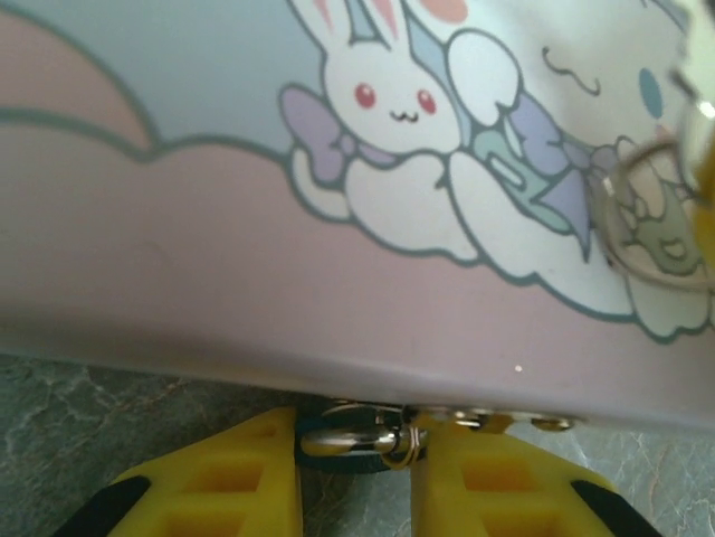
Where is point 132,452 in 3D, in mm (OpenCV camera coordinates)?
(-43, 35, 84)

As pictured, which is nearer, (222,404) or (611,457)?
(222,404)

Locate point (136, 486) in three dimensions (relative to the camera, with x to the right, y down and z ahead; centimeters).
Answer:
(-3.1, 3.1, 6.2)

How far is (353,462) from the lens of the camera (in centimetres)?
8.7

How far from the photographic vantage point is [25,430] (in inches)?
3.05

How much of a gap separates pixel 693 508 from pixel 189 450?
7.53 inches

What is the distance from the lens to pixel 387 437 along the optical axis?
75mm

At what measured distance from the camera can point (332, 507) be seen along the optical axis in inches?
3.95

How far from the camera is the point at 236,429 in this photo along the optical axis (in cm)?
8.1

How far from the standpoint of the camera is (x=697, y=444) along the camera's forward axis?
0.178 metres

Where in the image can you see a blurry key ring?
[654,213]

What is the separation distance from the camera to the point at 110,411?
84 millimetres

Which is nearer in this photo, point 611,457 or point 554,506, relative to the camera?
point 554,506

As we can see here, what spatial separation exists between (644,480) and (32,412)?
187 mm

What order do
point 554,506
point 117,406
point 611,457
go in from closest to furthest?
point 554,506, point 117,406, point 611,457

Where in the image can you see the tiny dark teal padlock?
(345, 441)

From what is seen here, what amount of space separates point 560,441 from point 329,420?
3.83 inches

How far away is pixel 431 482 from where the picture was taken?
0.067 meters
